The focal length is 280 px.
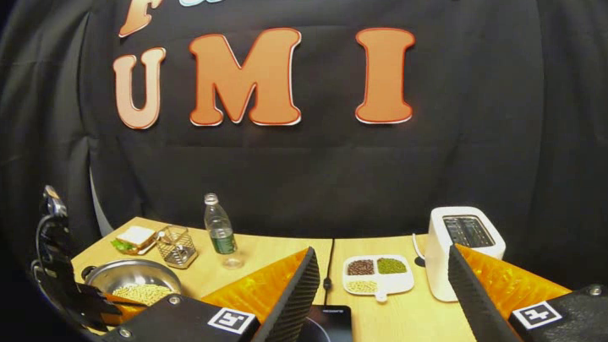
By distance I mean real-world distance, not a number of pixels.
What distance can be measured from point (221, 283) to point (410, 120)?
0.69 meters

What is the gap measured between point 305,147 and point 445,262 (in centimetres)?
49.6

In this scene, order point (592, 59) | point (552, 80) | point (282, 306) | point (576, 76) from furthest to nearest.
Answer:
point (552, 80)
point (576, 76)
point (592, 59)
point (282, 306)

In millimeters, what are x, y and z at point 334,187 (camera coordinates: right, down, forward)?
(86, 55, 772)

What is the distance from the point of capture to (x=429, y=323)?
379 mm

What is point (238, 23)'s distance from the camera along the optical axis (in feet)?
2.21

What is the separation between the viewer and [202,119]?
77.2cm

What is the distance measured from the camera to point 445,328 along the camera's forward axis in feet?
1.15

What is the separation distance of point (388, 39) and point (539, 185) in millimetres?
714

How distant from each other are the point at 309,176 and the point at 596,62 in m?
0.94

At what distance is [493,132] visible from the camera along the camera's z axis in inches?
25.35

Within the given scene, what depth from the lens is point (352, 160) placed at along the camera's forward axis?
2.427 feet

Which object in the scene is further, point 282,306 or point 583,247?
point 583,247

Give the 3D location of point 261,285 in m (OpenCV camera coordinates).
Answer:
(-0.023, 0.061, 0.116)

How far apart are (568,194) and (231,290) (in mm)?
887

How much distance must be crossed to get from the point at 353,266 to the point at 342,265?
32mm

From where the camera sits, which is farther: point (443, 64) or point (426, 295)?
point (443, 64)

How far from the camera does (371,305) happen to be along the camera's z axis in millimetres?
464

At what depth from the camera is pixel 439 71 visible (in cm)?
62.4

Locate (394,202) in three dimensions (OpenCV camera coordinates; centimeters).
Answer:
(26.0, 10.9, 75.9)

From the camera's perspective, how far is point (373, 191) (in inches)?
29.83

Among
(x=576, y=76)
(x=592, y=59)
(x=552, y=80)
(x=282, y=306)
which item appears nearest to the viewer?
(x=282, y=306)

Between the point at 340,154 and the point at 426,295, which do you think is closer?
the point at 426,295
